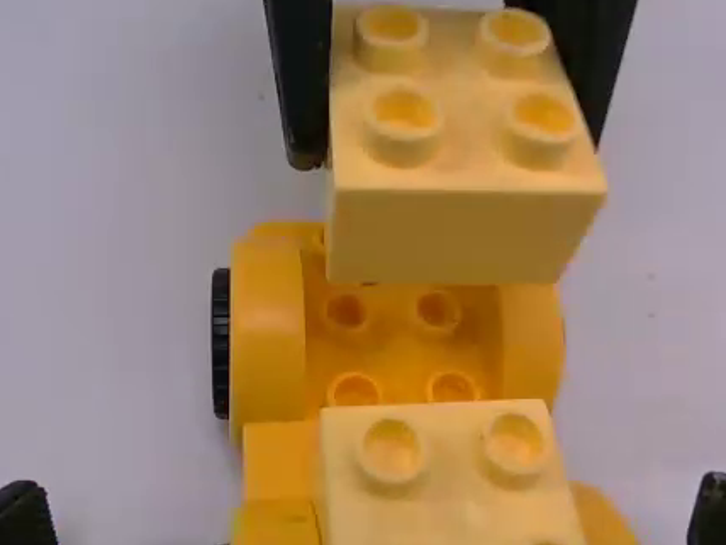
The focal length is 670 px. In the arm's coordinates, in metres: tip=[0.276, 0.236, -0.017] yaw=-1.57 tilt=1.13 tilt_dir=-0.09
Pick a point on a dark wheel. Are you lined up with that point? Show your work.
Dark wheel: at (221, 279)
Going straight down, the gripper lands at: (369, 515)
Offset right in the picture ~ -0.026 m
Offset up in the picture ~ 0.039 m
Picture right, in the arm's axes = (cos(yaw), sin(yaw)) = (cos(-1.57), sin(-1.57)) = (0.001, -1.000)
Picture up, in the arm's axes = (-sin(yaw), cos(yaw)) = (1.000, 0.001)
Move = offset right * picture right + offset up * picture up = -0.026 * (0.001, -1.000) + 0.039 * (1.000, 0.001) = (0.039, 0.026) m
New position = tip + move = (0.276, 0.236) + (0.039, 0.026) = (0.315, 0.262) m
Distance to move = sqrt(0.039**2 + 0.026**2) = 0.047 m
Lined up (within 0.02 m)? 0.047 >= 0.02, so no
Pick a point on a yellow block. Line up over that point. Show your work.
Yellow block: at (316, 343)
Going straight down, the gripper lands at: (369, 515)
Offset right in the picture ~ -0.009 m
Offset up in the picture ~ 0.028 m
Picture right, in the arm's axes = (cos(yaw), sin(yaw)) = (cos(-1.57), sin(-1.57)) = (0.001, -1.000)
Picture up, in the arm's axes = (-sin(yaw), cos(yaw)) = (1.000, 0.001)
Move = offset right * picture right + offset up * picture up = -0.009 * (0.001, -1.000) + 0.028 * (1.000, 0.001) = (0.028, 0.009) m
New position = tip + move = (0.276, 0.236) + (0.028, 0.009) = (0.304, 0.245) m
Distance to move = sqrt(0.028**2 + 0.009**2) = 0.029 m
Lined up to begin with (within 0.02 m)? 0.029 >= 0.02, so no
